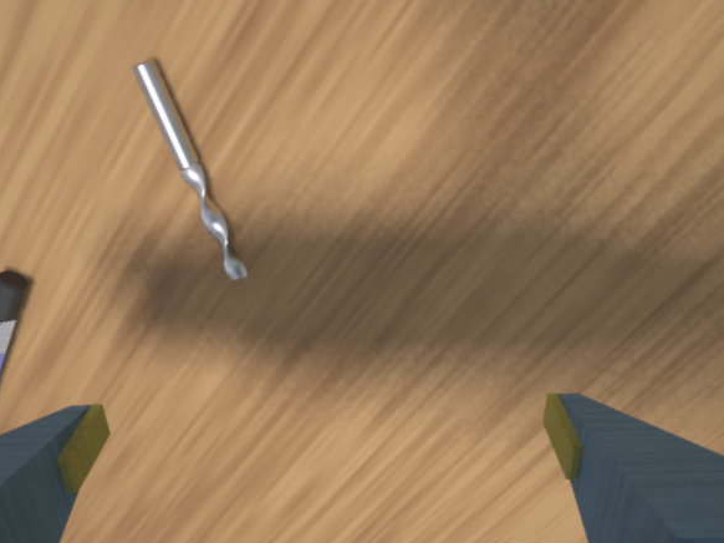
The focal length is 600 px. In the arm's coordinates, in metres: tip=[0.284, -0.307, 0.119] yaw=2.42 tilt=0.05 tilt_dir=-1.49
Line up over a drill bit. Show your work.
Drill bit: at (187, 161)
Going straight down, the gripper lands at: (346, 286)
Error right in the picture ≈ -0.044 m
Error up in the picture ≈ 0.042 m
Picture right, in the arm's axes = (cos(yaw), sin(yaw)) = (cos(2.42), sin(2.42)) = (-0.751, 0.661)
Picture up, in the arm's axes = (-sin(yaw), cos(yaw)) = (-0.661, -0.751)
Move = error right × picture right + error up × picture up = -0.044 × (-0.751, 0.661) + 0.042 × (-0.661, -0.751) = (0.005, -0.061) m
Goal = tip + move = (0.284, -0.307) + (0.005, -0.061) = (0.289, -0.368) m
Distance to move = √(0.005² + (-0.061)²) = 0.061 m
Lined up before the move (within 0.02 m)? 0.061 ≥ 0.02, so no
